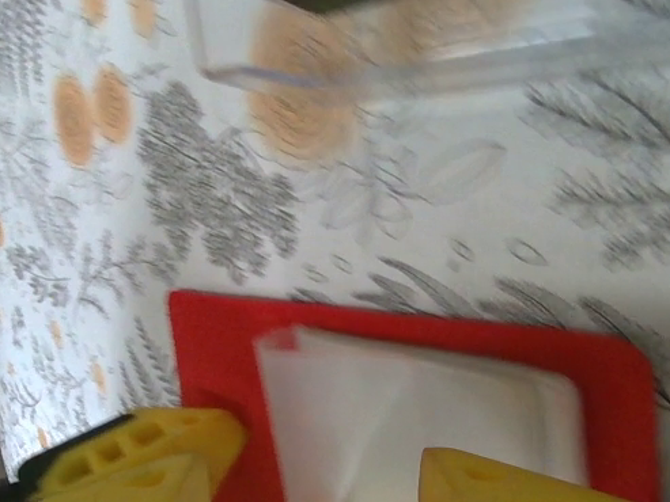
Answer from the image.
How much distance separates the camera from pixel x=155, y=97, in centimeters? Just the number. 18.0
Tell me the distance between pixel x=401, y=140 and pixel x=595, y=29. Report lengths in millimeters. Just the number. 41
